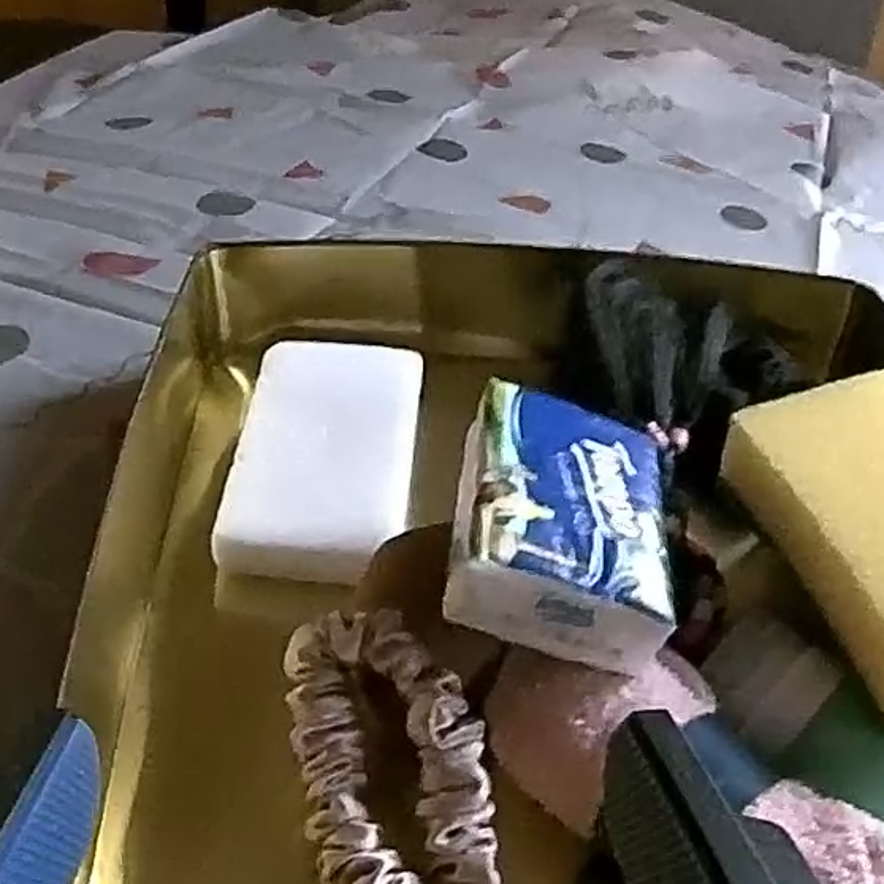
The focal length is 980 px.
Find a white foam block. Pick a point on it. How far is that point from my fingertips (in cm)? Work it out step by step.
Where the fingertips would meet: pixel (347, 713), depth ≈ 13.1 cm
White foam block: pixel (320, 458), depth ≈ 31.5 cm
Forward = object depth − fingertip depth = 31.5 − 13.1 = 18.4 cm
Right of the fingertips ≈ -0.9 cm
Down from the fingertips ≈ -3.5 cm
Distance = √(forward² + right² + down²) = √(18.4² + (-0.9)² + (-3.5)²) = 18.8 cm
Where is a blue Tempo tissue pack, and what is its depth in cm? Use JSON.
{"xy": [571, 529], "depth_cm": 22.8}
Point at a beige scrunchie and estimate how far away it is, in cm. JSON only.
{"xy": [396, 791], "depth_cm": 23.0}
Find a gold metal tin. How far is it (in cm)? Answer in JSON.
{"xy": [162, 466], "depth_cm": 31.3}
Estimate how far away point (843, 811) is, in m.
0.19
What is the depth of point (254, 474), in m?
0.31
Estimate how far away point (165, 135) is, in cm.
56.7
